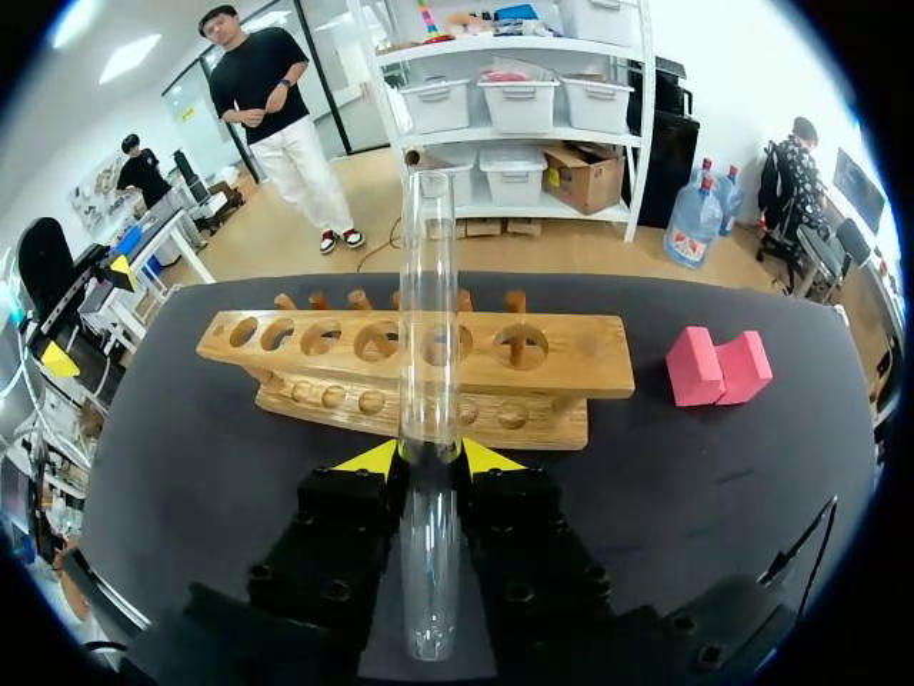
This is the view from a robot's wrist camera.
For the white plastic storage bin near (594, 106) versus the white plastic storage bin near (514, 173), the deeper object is the white plastic storage bin near (514, 173).
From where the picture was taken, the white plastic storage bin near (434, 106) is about 98.5 centimeters away.
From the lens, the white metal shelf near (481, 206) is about 138.6 centimeters away.
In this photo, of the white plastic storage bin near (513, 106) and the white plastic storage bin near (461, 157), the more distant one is the white plastic storage bin near (461, 157).
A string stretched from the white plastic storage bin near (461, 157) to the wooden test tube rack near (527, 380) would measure 151.0 centimeters.
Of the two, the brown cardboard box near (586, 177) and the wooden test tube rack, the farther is the brown cardboard box.
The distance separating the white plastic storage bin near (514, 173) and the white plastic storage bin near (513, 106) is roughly 36.1 centimeters.
